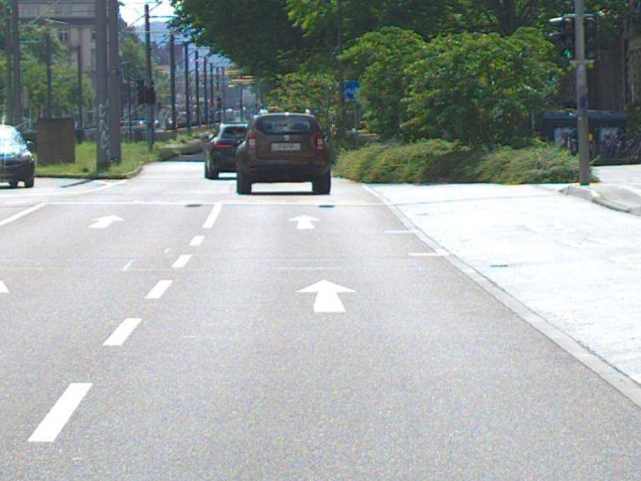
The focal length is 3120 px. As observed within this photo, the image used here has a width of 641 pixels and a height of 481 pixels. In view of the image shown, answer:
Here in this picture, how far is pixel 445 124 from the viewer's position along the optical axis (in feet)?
255

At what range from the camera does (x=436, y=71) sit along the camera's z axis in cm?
7677

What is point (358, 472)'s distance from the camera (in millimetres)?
13183

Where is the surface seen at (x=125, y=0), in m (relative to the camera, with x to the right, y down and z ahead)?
(-5.00, -6.12, 79.91)

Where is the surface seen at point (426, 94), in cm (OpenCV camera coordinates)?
(268, -366, 7830)

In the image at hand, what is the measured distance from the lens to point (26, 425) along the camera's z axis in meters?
15.0

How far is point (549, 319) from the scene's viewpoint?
2310 cm

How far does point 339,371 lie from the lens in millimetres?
17920

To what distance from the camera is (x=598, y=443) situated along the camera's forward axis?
1437cm

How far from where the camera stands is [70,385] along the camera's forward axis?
17.0m

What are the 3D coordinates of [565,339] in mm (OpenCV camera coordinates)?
(1640, 659, 20807)

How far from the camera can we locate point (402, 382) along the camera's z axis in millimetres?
17344
